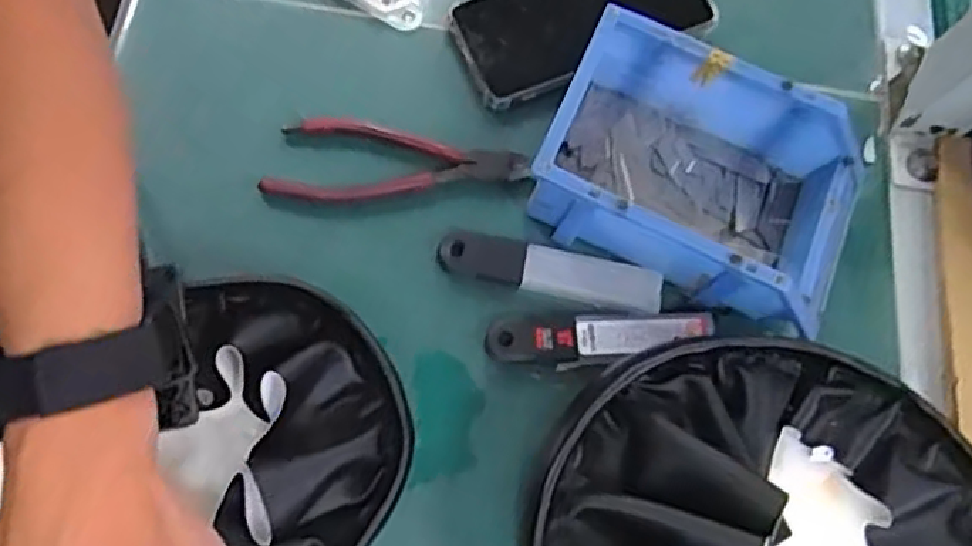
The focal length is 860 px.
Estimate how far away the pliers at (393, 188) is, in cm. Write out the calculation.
Edges: (262, 178), (529, 178)
Physical size parallel to the image plane ~ 15.9 cm
Size in the image = 529 - 262 = 267 px
Distance = focal length * physical size / size in the image = 860 * 15.9 / 267 = 51.2 cm
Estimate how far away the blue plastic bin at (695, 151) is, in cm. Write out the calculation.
Edges: (554, 115), (845, 241)
Physical size parallel to the image plane ~ 17.8 cm
Size in the image = sqrt((845 - 554)**2 + (241 - 115)**2) = 317 px
Distance = focal length * physical size / size in the image = 860 * 17.8 / 317 = 48.3 cm
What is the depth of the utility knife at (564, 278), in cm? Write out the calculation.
Edges: (439, 244), (662, 301)
Physical size parallel to the image plane ~ 13.1 cm
Size in the image = sqrt((662 - 439)**2 + (301 - 244)**2) = 230 px
Distance = focal length * physical size / size in the image = 860 * 13.1 / 230 = 49.0 cm
